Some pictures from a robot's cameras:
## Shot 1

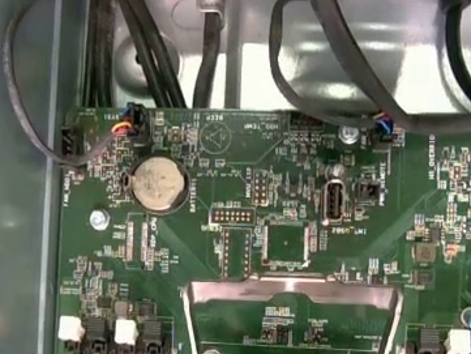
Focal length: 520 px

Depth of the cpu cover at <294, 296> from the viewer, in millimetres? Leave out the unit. 189
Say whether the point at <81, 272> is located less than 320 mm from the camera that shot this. yes
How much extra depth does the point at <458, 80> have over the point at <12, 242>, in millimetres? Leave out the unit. 28
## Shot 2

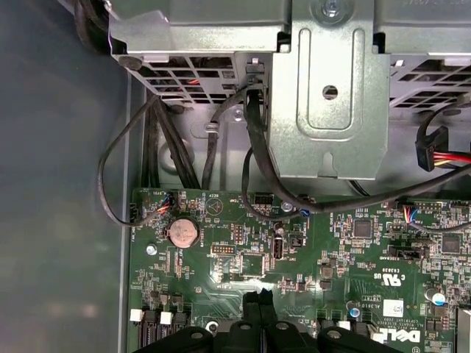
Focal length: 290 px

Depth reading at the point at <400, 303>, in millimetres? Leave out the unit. 195
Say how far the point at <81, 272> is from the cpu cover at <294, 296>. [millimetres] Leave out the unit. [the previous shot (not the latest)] 83
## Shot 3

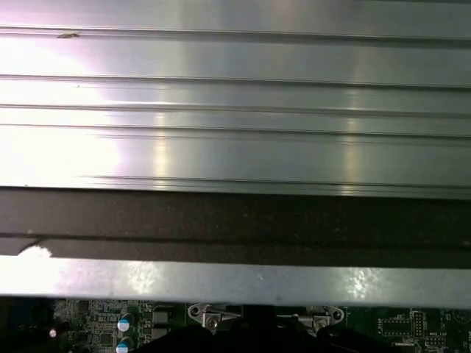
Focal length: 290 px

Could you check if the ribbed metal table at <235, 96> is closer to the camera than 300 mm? yes
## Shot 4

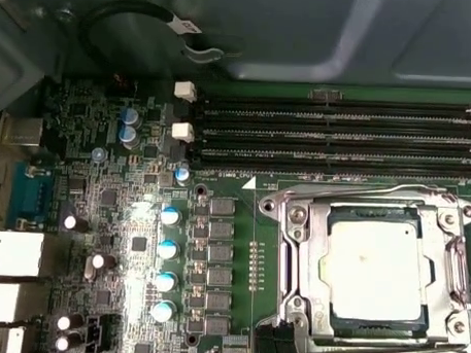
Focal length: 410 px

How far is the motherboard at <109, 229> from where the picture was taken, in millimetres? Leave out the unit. 189
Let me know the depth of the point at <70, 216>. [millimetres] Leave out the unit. 179
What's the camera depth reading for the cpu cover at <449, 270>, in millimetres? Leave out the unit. 177
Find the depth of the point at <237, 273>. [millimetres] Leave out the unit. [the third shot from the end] 203
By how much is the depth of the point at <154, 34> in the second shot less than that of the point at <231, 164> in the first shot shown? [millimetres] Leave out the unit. 71
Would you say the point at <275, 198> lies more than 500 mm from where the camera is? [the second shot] no
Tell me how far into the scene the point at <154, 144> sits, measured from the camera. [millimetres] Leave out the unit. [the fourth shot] 198
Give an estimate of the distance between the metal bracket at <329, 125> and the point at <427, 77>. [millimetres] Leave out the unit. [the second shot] 71
